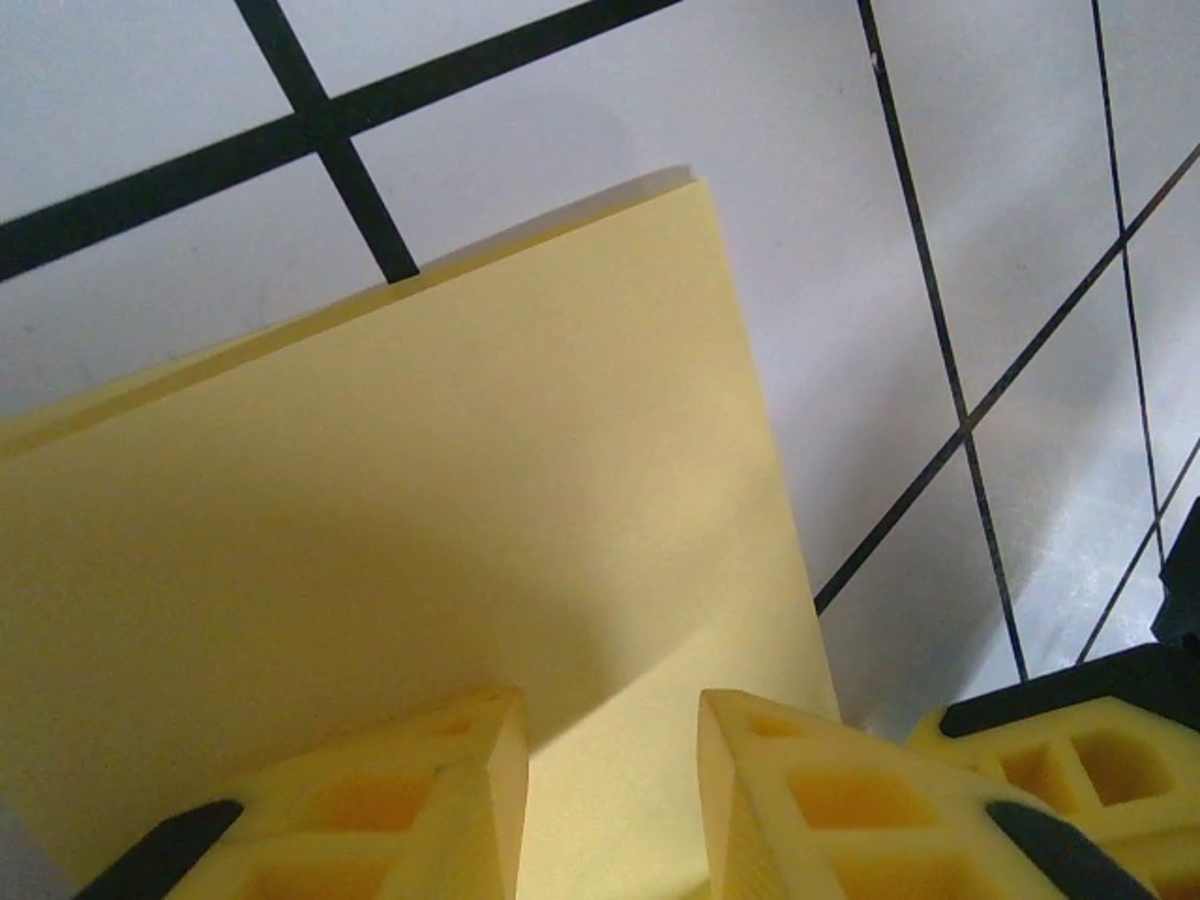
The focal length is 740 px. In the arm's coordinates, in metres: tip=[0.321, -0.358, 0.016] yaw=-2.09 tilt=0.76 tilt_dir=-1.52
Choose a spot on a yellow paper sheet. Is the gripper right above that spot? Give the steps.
Yellow paper sheet: at (501, 477)
Where the gripper would land: (575, 707)
Gap right in the picture: about -0.013 m
Gap up in the picture: about 0.032 m
Picture right, in the arm's axes = (cos(yaw), sin(yaw)) = (cos(-2.09), sin(-2.09)) = (-0.496, -0.868)
Picture up, in the arm's axes = (-sin(yaw), cos(yaw)) = (0.868, -0.496)
Move = gap right * picture right + gap up * picture up = -0.013 * (-0.496, -0.868) + 0.032 * (0.868, -0.496) = (0.034, -0.005) m
Target = tip + move = (0.321, -0.358) + (0.034, -0.005) = (0.355, -0.363) m
Length of the move = sqrt(0.034^2 + (-0.005)^2) = 0.034 m
Lined up (within 0.02 m)? 0.034 >= 0.02, so no
